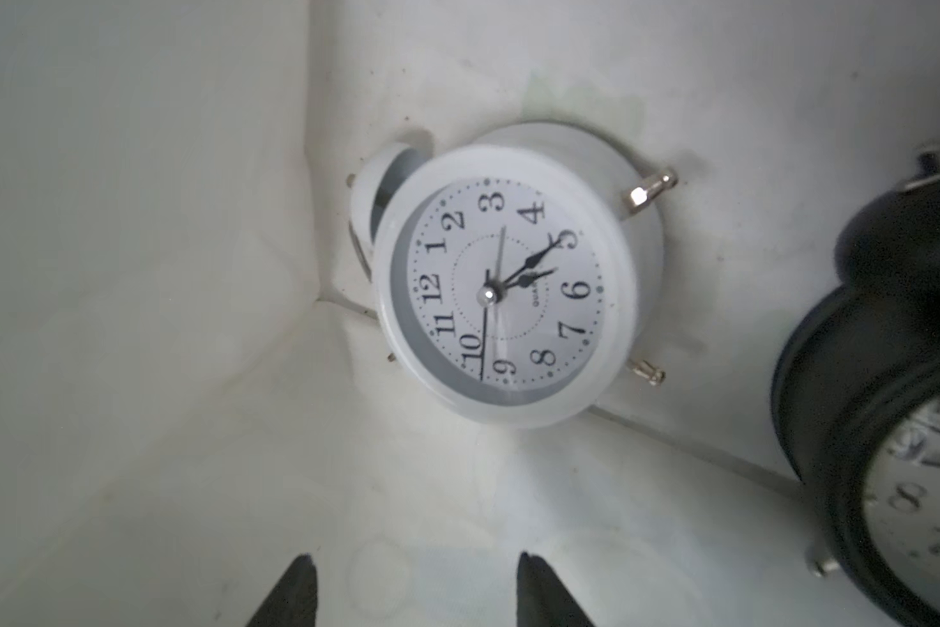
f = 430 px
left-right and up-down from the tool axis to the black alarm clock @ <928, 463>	right 110 mm, up 21 mm
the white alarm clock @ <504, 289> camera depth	129 mm
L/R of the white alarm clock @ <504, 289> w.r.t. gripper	right
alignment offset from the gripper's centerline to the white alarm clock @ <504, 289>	right 21 mm, up 40 mm
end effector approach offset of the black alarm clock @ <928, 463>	11 mm
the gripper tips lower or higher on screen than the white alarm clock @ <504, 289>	lower
